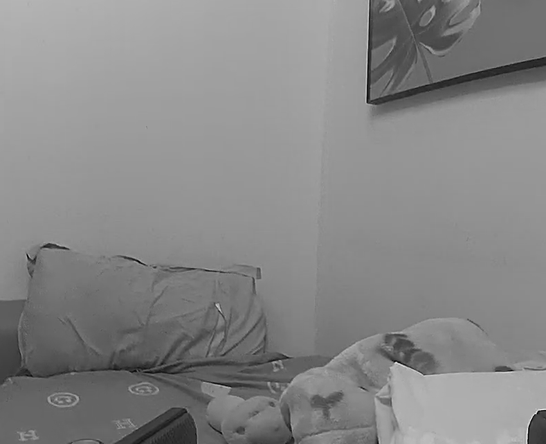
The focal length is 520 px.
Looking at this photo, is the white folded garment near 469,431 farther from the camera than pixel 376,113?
No

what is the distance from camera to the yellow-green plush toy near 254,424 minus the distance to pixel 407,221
Roughly -0.5m

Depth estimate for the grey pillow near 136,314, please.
Roughly 1.3m

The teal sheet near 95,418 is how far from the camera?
Roughly 1.0m

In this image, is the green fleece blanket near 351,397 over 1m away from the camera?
No

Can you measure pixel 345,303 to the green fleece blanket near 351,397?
Roughly 1.0m

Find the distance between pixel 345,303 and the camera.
Roughly 1.6m

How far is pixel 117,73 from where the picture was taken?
Roughly 1.5m

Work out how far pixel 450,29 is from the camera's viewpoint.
Roughly 1.1m

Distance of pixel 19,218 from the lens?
Roughly 1.4m

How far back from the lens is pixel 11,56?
Roughly 1.3m

